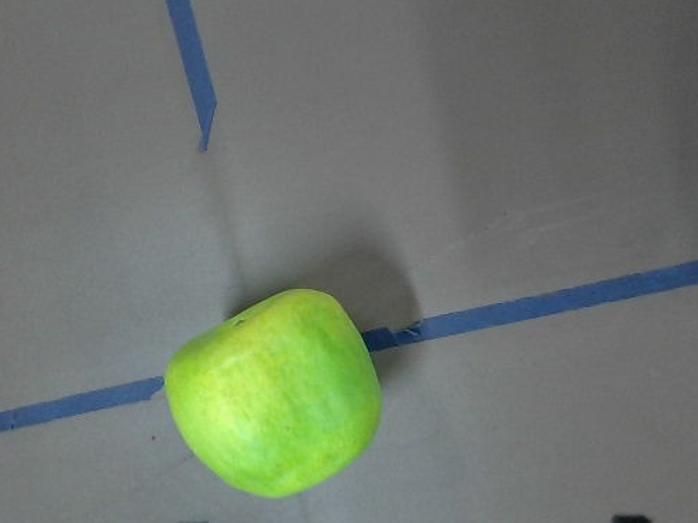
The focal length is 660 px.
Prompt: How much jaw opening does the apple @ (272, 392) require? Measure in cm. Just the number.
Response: 7.5

